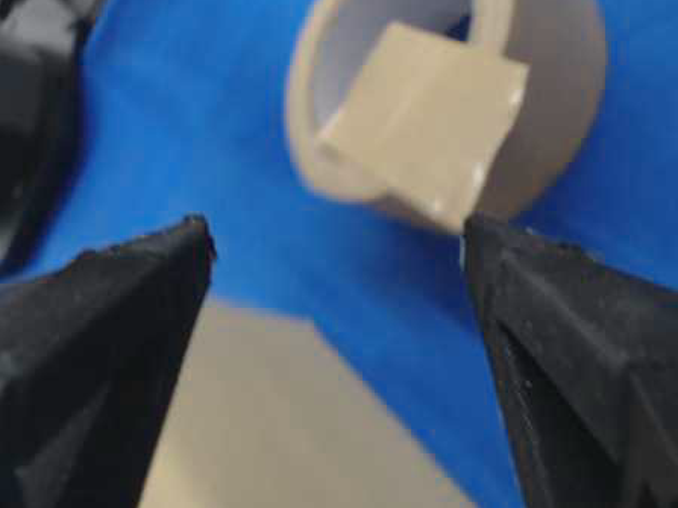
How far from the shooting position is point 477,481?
0.30 meters

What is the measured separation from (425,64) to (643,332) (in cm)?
22.4

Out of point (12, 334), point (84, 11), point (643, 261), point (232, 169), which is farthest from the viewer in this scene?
point (84, 11)

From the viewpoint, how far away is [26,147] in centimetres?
60.7

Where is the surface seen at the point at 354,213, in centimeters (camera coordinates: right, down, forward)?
(0.6, -1.6, 38.6)

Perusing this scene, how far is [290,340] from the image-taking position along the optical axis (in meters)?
0.35

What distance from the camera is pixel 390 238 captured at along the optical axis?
14.36 inches

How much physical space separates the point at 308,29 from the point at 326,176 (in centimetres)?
7.0

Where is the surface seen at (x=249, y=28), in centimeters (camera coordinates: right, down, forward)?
(-4.6, -11.6, 48.8)

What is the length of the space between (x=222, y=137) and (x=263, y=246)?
80 millimetres

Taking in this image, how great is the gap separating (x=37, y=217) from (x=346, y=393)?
34.8 cm

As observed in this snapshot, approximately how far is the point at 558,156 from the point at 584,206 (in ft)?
0.06

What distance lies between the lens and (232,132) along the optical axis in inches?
18.63

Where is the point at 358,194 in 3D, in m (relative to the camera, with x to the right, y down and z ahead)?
(0.006, -0.019, 0.310)

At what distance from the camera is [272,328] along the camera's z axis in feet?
1.17

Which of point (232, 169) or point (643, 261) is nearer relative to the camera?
point (643, 261)

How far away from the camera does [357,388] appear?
34.2 centimetres

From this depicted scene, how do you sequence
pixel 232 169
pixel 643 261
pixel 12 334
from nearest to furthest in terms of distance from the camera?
pixel 12 334
pixel 643 261
pixel 232 169

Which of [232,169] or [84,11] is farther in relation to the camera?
[84,11]

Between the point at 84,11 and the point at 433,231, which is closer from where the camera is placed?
the point at 433,231

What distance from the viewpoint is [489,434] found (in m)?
0.30

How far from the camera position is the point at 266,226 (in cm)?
42.9

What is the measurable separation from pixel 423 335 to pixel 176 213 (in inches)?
7.76
